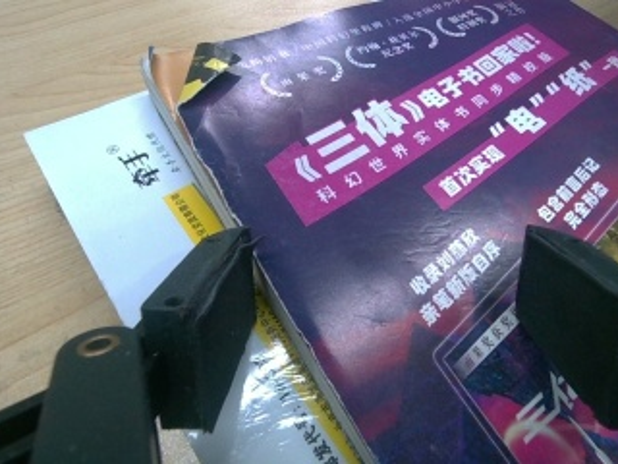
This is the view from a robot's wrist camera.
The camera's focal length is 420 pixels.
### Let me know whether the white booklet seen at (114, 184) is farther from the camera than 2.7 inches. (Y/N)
Y

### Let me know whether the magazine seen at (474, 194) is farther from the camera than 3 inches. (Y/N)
Y

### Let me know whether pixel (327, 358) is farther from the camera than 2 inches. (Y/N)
Y

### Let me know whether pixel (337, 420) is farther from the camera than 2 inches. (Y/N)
Y

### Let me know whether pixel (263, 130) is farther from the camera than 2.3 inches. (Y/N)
Y

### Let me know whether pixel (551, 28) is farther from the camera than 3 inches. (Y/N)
Y

